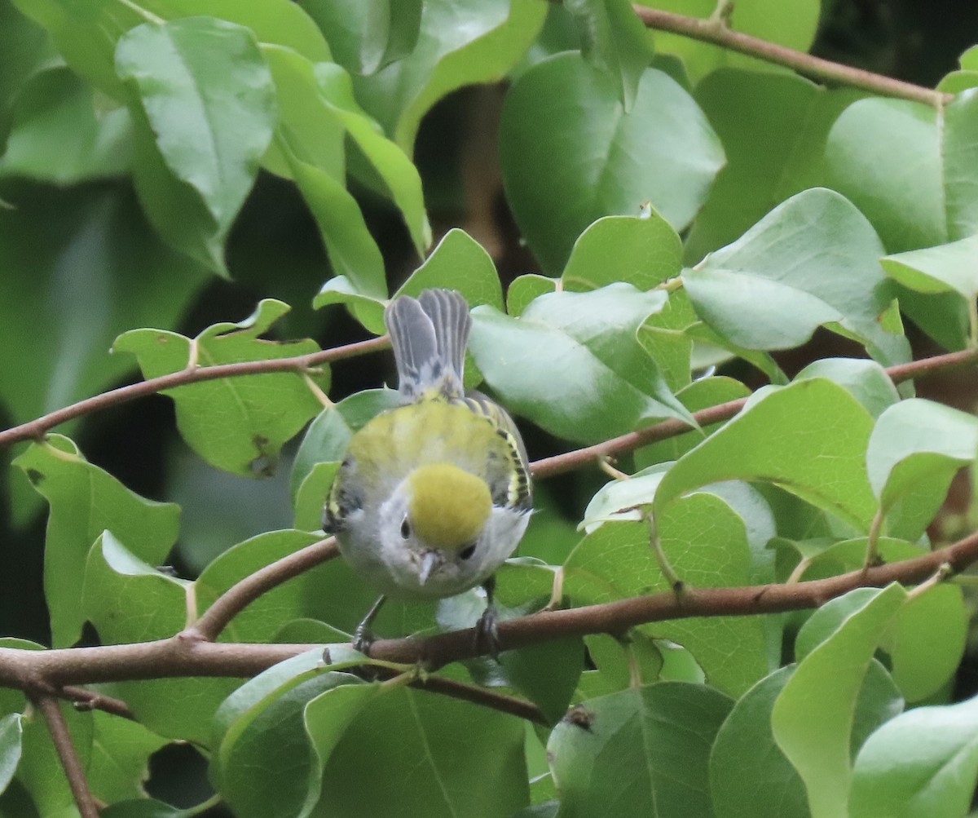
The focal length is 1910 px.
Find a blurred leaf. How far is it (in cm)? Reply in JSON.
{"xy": [201, 124], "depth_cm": 40.2}
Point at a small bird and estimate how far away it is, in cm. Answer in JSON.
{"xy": [431, 471], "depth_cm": 43.3}
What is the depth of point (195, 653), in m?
0.355
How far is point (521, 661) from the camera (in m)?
0.348
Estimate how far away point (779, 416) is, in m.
0.314
